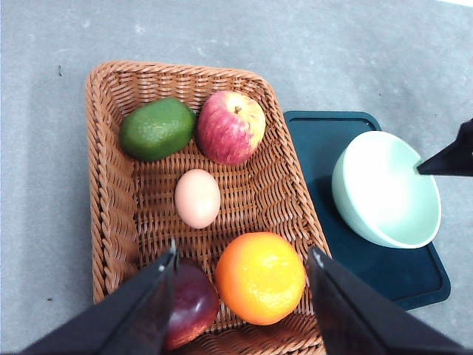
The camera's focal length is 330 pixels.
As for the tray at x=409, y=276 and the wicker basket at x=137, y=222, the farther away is the tray.
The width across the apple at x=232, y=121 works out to 6.8 cm.
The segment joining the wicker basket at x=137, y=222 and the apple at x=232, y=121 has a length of 13.4 cm.
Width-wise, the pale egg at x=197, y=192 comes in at 4.3 cm.
